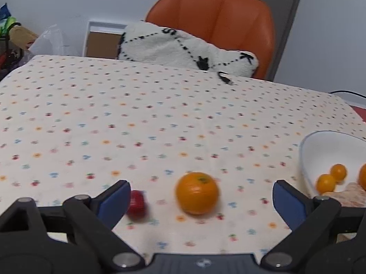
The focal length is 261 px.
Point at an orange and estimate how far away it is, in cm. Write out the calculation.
Location: (197, 193)
Endpoints: (197, 171), (197, 216)
Span in the image = 216 − 171 = 45 px
Real span ≈ 3.9 cm
Distance from the camera = focal length × real span ÷ span in the image = 261 × 3.9 ÷ 45 = 22.6 cm
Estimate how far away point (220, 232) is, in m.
0.215
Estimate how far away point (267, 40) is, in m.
0.844
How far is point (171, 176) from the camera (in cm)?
26.1
